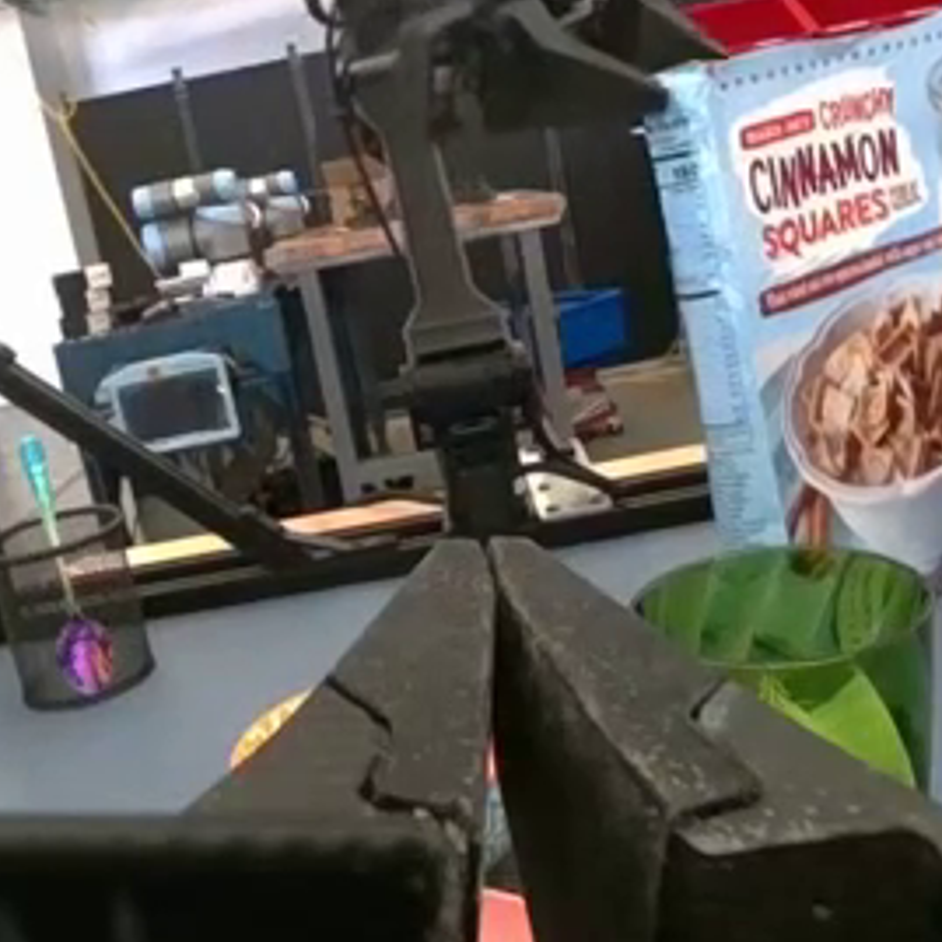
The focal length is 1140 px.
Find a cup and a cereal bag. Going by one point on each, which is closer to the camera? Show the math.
Cup: pixel (71, 611), depth ≈ 66.6 cm
Cereal bag: pixel (810, 134), depth ≈ 50.8 cm
Comparison: 50.8 < 66.6
Closer: cereal bag
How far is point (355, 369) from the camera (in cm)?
307.9
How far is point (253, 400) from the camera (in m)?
2.988
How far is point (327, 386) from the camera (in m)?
2.984
